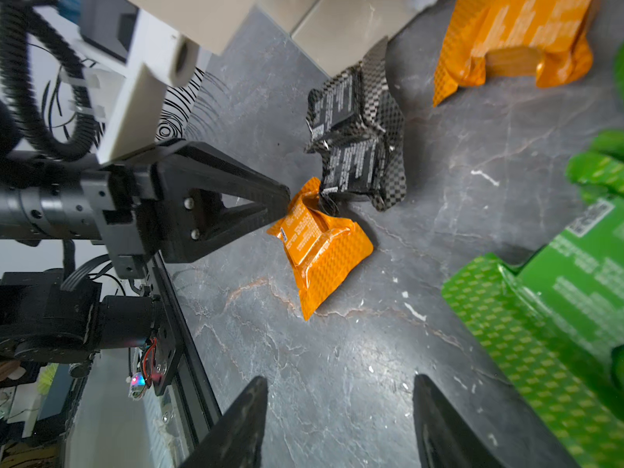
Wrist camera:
**If pixel rows were numbered from the bottom of the photo upward, which of the green packet at (568, 317) or the orange packet at (326, 242) would sit on a higher-numbered row?**
the orange packet

**In a vertically flipped version of this photo, is the green packet at (568, 317) on the right or left?**
right

**If the camera moved only as far as the orange packet at (326, 242) is away, would it still fall short of the green packet at (568, 317)?**
no

**If a background remover erased everything farther away than the nearer of the orange packet at (326, 242) and the green packet at (568, 317), would the orange packet at (326, 242) survive?**
no

**Seen from the camera, does reaching the orange packet at (326, 242) from its left put the hand between the green packet at (568, 317) and the orange packet at (326, 242)?**
no

